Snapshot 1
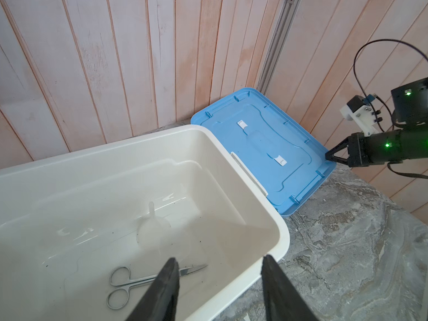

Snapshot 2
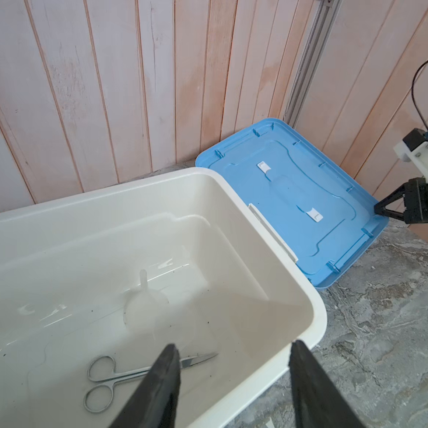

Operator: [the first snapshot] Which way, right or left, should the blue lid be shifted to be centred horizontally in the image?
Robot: left
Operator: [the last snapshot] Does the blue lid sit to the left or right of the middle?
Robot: right
